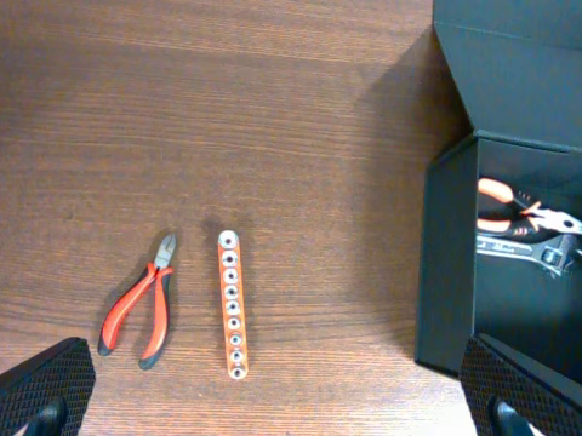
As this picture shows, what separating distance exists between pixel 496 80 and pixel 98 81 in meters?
0.37

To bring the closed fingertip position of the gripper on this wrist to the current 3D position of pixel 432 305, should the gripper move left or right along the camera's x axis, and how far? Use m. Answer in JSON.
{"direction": "right", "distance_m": 0.122}

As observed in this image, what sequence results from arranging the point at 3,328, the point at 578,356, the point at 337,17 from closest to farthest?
the point at 3,328 < the point at 578,356 < the point at 337,17

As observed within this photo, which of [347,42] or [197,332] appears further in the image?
[347,42]

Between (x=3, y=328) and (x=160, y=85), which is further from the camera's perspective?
(x=160, y=85)

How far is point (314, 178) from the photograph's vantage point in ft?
1.21

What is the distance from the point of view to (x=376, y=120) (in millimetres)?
390

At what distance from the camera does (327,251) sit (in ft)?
1.17

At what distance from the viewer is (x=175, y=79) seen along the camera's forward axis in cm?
37.7

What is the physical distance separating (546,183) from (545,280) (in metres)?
0.09

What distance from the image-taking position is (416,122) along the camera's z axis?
394 millimetres

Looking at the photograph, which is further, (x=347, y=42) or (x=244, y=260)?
(x=347, y=42)

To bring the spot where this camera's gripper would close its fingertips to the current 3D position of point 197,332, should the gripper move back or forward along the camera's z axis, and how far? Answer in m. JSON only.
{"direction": "forward", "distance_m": 0.233}

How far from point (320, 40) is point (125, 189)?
24.4 cm

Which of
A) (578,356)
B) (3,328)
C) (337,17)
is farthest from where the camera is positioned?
(337,17)

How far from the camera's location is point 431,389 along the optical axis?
0.34m

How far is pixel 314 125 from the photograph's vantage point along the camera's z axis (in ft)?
1.25

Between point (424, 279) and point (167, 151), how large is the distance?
0.26 metres

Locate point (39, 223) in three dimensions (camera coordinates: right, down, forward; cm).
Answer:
(-21.9, 0.5, 33.4)

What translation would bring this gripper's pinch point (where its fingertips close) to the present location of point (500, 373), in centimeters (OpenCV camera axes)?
(4.7, -0.2, -1.3)

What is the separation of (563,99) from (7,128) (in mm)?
507

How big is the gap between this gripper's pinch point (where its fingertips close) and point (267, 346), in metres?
0.25

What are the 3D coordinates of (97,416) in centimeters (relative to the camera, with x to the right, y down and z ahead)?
(-15.4, 15.8, 30.7)

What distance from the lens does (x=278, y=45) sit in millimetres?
397

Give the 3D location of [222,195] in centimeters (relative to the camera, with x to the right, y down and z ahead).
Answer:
(-6.3, -2.0, 35.7)

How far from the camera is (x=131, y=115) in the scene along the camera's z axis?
0.36 metres

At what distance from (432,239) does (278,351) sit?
16.7 cm
